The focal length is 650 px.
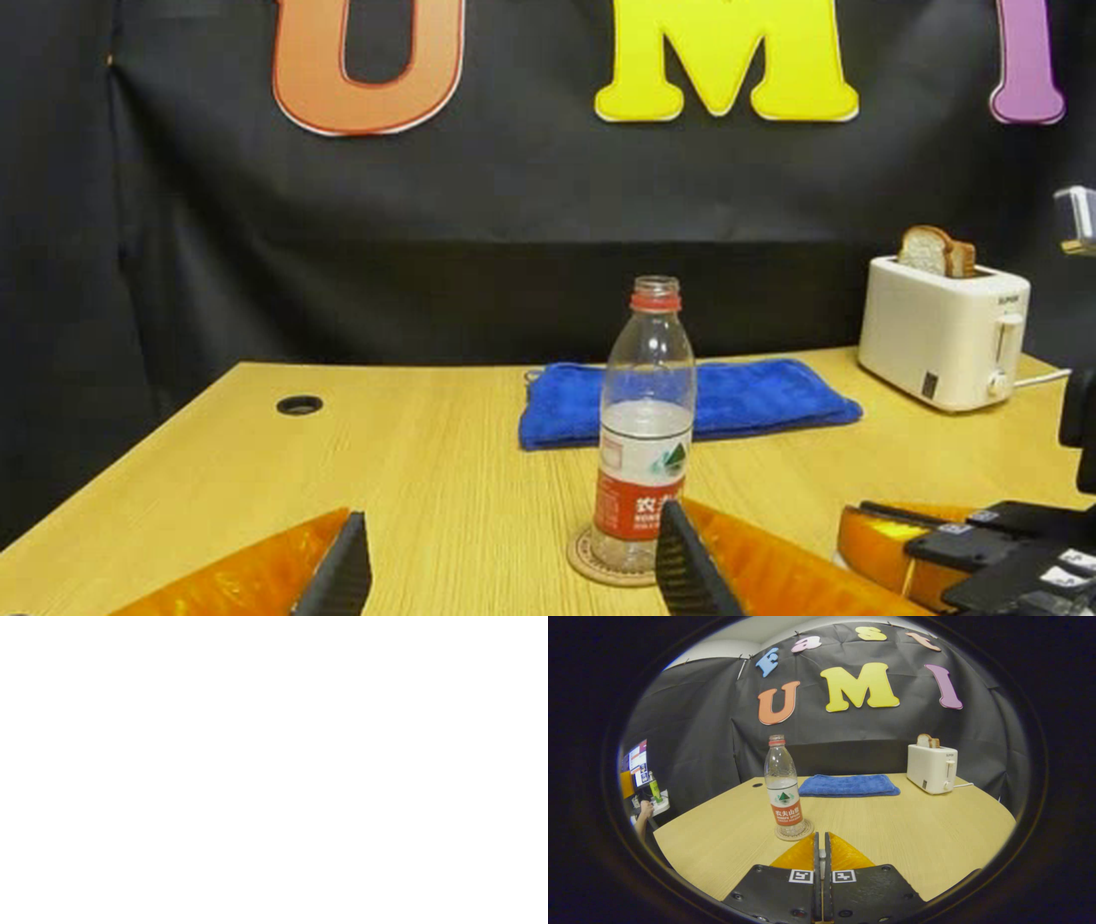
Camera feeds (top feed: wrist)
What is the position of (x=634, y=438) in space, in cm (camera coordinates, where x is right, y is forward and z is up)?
(5.1, 36.6, -8.7)

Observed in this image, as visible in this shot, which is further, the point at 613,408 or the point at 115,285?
the point at 115,285

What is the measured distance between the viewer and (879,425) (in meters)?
0.57

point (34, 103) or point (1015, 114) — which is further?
point (1015, 114)

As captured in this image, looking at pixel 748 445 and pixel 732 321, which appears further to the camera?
pixel 732 321

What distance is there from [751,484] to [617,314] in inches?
13.36

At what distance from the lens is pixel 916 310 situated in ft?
2.04

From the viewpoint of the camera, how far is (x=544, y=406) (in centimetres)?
62.2

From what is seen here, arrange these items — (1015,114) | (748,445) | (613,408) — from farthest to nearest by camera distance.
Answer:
(1015,114)
(748,445)
(613,408)

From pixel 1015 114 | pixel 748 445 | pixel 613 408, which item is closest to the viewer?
pixel 613 408

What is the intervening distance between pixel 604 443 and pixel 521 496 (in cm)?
14.2

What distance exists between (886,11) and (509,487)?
78.2cm

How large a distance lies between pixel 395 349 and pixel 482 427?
234 mm

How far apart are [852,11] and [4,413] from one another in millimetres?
1212

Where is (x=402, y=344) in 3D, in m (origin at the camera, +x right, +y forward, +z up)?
(-0.184, 0.798, -0.054)

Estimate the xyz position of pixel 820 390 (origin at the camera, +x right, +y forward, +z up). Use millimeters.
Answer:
(282, 617, -100)

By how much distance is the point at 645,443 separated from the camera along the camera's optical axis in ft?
1.20

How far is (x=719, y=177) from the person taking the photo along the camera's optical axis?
73.7 centimetres

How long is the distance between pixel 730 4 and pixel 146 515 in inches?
33.77

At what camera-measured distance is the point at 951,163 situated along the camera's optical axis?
70.9 centimetres

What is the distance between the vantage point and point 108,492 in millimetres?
411

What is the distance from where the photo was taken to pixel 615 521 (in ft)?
1.26

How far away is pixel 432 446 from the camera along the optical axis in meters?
0.57
